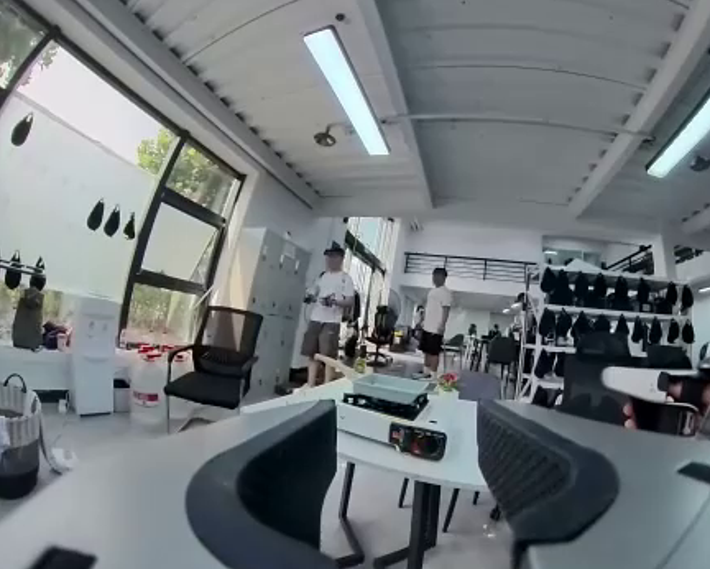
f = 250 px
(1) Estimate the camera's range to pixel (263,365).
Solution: about 111.2 inches
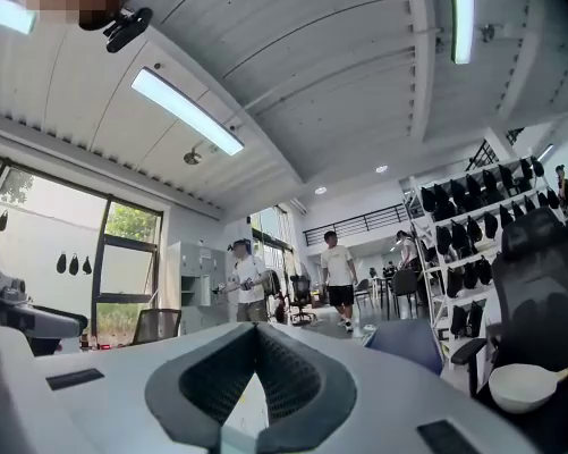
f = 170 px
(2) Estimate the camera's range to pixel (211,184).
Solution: about 109.1 inches
